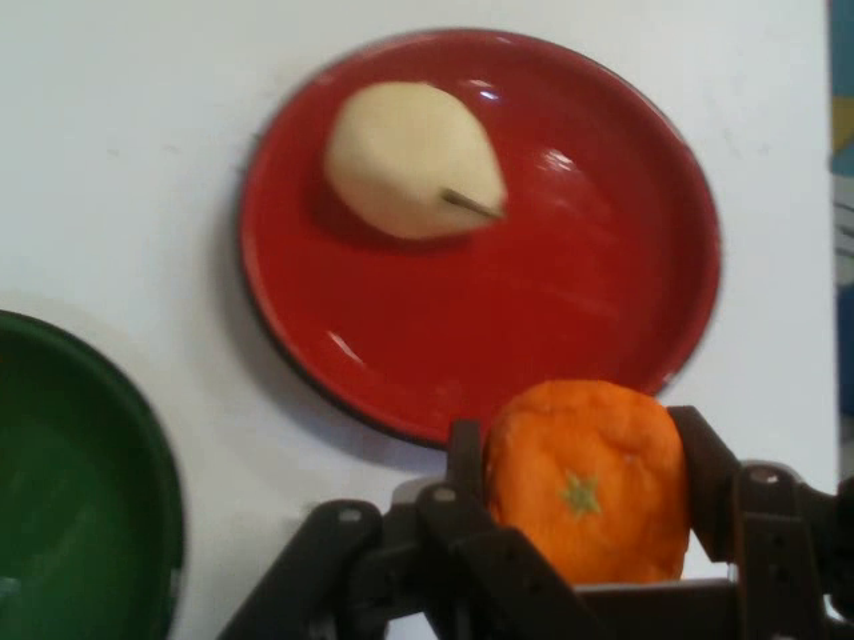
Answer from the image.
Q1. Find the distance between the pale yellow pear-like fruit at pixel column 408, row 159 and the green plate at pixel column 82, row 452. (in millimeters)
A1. approximately 197 mm

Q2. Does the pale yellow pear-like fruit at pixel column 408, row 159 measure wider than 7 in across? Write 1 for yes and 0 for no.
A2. 0

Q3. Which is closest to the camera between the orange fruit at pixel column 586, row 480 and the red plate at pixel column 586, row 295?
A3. the orange fruit

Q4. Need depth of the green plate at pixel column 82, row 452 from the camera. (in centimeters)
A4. approximately 35.8 cm

